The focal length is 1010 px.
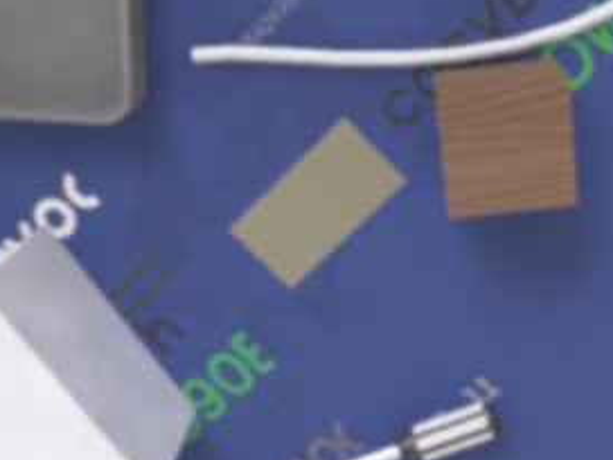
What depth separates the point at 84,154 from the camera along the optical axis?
1.457 feet

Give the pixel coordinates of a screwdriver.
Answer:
[415,445]

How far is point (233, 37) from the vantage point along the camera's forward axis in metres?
0.42

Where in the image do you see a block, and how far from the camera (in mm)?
(505,138), 375 mm

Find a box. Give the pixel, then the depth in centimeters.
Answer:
[14,413], 39.4 centimeters

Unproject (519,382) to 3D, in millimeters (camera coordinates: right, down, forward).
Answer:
(97, 69, 454)

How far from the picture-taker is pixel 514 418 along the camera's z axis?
459mm

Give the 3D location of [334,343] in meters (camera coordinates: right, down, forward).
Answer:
(0.013, 0.052, 0.457)

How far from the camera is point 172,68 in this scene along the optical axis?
430mm

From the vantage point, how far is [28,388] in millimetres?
390

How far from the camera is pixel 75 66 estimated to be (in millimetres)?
431

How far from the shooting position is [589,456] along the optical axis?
0.46m

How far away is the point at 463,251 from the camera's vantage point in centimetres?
43.9
